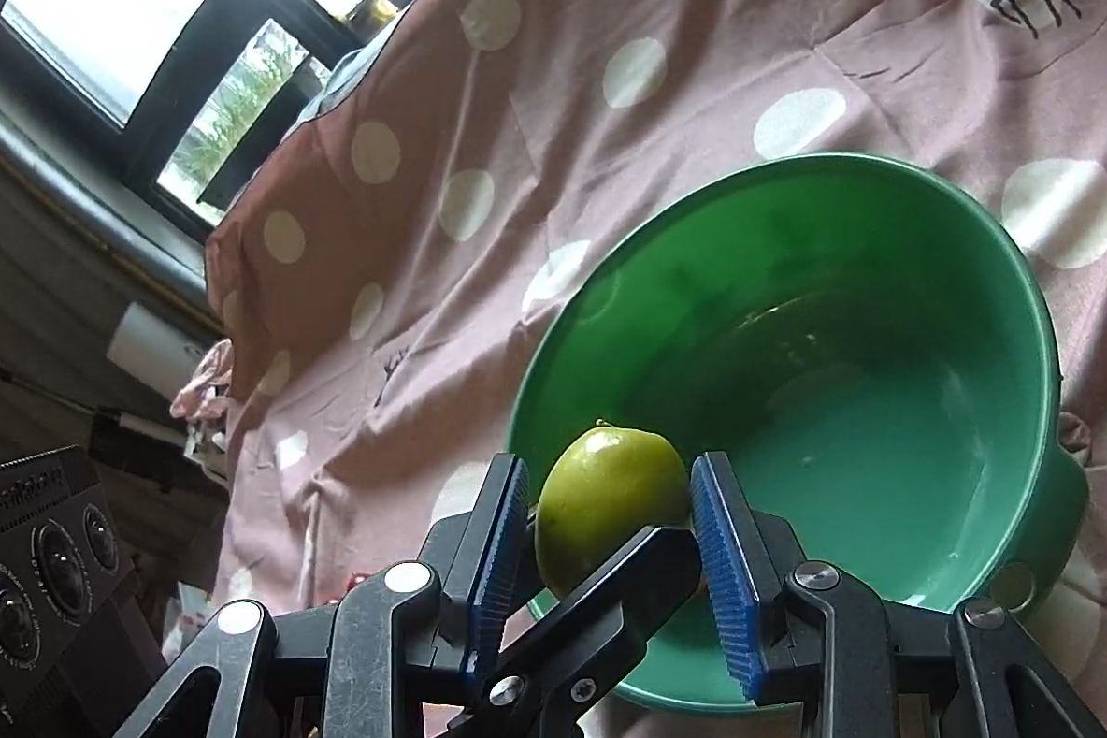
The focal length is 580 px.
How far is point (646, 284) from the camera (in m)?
0.27
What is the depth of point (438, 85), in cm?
54.0
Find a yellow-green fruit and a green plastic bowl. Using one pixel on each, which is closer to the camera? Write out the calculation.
Yellow-green fruit: pixel (613, 483), depth ~ 11.3 cm
Green plastic bowl: pixel (837, 323), depth ~ 24.5 cm
Depths: 11.3 < 24.5
Closer to the camera: yellow-green fruit
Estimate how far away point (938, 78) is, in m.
0.29
